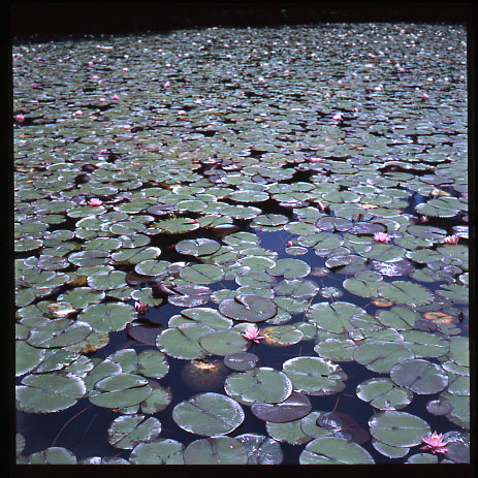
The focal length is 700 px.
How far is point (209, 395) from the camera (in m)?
2.14
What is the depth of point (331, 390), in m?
2.15
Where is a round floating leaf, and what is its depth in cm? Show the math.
Position in the image: (335, 452)
Edges: (303, 451), (371, 455)
Size in the image = √((371 - 303)² + (455 - 451)²) = 68 px
Physical size ≈ 19.0 cm
Depth = focal length × physical size / size in the image = 700 × 19.0 / 68 = 195.6 cm
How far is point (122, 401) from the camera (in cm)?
211.3
